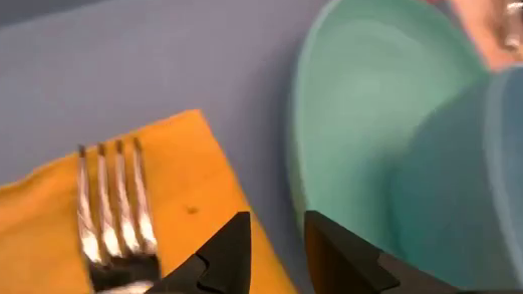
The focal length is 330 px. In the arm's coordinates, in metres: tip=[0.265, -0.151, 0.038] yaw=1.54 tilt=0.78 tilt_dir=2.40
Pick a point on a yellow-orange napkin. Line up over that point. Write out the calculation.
Yellow-orange napkin: at (2, 243)
Where the gripper would land: (210, 225)
Offset right in the picture ≈ -0.077 m
Offset up in the picture ≈ -0.007 m
Picture right, in the arm's axes = (cos(yaw), sin(yaw)) = (cos(1.54), sin(1.54)) = (0.031, 1.000)
Picture up, in the arm's axes = (-sin(yaw), cos(yaw)) = (-1.000, 0.031)
Move = offset right × picture right + offset up × picture up = -0.077 × (0.031, 1.000) + (-0.007) × (-1.000, 0.031) = (0.005, -0.077) m
Goal = tip + move = (0.265, -0.151) + (0.005, -0.077) = (0.270, -0.228) m
Distance to move = √(0.005² + (-0.077)²) = 0.077 m
Lined up to begin with (within 0.02 m)? 0.077 ≥ 0.02, so no
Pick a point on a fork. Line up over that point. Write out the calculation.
Fork: at (111, 212)
Where the gripper would land: (210, 225)
Offset right in the picture ≈ -0.045 m
Offset up in the picture ≈ 0.004 m
Picture right, in the arm's axes = (cos(yaw), sin(yaw)) = (cos(1.54), sin(1.54)) = (0.031, 1.000)
Picture up, in the arm's axes = (-sin(yaw), cos(yaw)) = (-1.000, 0.031)
Move = offset right × picture right + offset up × picture up = -0.045 × (0.031, 1.000) + 0.004 × (-1.000, 0.031) = (-0.005, -0.045) m
Goal = tip + move = (0.265, -0.151) + (-0.005, -0.045) = (0.260, -0.196) m
Distance to move = √((-0.005)² + (-0.045)²) = 0.045 m
Lined up to begin with (within 0.02 m)? 0.045 ≥ 0.02, so no
